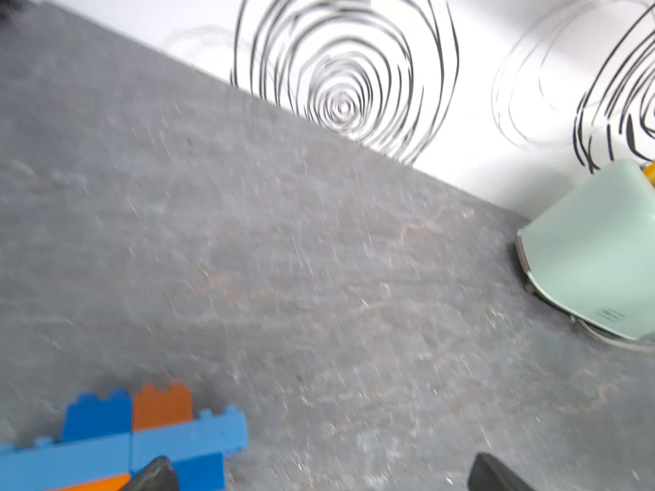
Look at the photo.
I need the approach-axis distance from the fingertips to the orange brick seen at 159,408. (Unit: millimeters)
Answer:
Looks like 78 millimeters.
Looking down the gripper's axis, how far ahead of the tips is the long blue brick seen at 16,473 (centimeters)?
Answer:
Still 3.8 centimeters.
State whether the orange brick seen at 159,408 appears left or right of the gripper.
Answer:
That's left.
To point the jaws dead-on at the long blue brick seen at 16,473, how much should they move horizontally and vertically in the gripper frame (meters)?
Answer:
Move the gripper 0.149 meters to the left and 0.057 meters down.
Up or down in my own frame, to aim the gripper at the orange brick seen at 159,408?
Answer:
To aim directly at the orange brick seen at 159,408, the end effector must shift, in its own frame, down.
